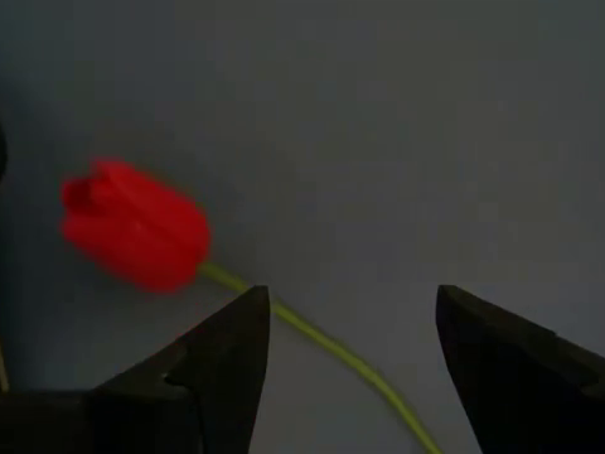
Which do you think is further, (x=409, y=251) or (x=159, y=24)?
(x=409, y=251)

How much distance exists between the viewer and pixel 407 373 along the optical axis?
0.20m

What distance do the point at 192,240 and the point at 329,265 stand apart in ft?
0.22

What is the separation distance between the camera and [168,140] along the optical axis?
15.5cm

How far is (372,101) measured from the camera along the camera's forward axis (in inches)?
6.57

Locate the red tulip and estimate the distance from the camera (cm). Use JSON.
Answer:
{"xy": [138, 227], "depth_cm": 12.1}

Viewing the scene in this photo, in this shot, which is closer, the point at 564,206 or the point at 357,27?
the point at 357,27

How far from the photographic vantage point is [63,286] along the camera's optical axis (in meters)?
0.16

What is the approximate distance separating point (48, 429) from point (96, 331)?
0.468ft

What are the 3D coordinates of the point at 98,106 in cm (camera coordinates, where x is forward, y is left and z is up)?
(14.9, 7.3, 4.3)

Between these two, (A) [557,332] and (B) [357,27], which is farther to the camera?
(A) [557,332]

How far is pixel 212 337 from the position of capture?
0.07m

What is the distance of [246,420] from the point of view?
8.6cm

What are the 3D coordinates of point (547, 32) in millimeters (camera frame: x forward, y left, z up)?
(175, -109, 86)

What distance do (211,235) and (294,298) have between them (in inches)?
1.76

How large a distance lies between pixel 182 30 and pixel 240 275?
0.312 ft

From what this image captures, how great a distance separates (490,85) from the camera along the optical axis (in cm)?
17.5

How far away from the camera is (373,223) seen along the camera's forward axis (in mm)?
178
